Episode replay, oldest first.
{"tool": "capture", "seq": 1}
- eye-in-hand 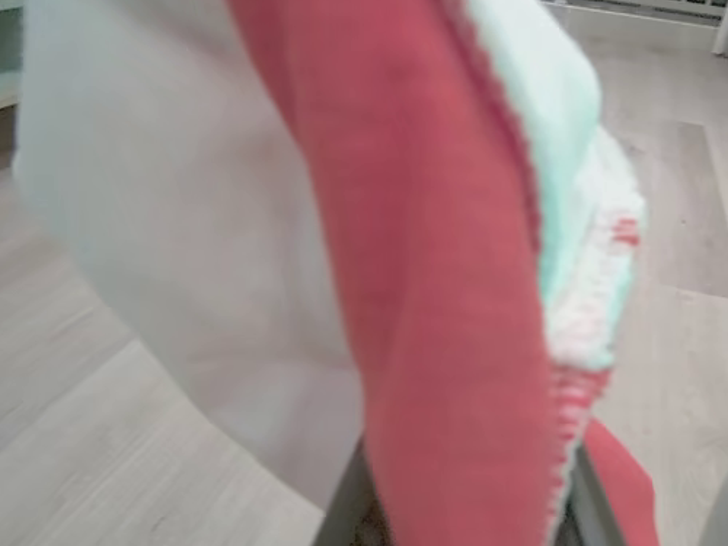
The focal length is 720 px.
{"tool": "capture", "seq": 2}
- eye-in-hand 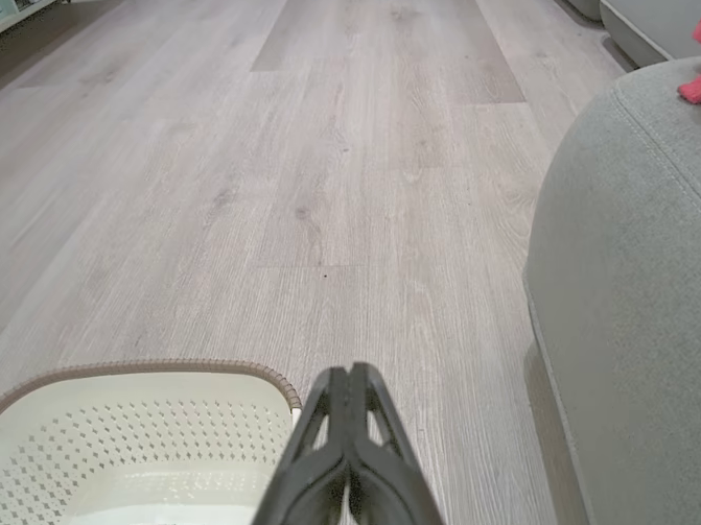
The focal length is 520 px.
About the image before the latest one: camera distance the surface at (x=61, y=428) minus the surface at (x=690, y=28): -267 cm.
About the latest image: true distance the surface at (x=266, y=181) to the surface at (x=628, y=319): 85 cm.
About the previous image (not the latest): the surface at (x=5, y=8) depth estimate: 151 cm.
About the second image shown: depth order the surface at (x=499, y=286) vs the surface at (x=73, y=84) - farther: The surface at (x=73, y=84).
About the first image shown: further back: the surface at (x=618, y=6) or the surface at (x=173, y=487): The surface at (x=618, y=6).
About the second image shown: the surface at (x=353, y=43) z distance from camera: 177 cm.
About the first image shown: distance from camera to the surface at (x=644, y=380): 108 cm.
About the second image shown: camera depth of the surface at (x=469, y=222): 92 cm.
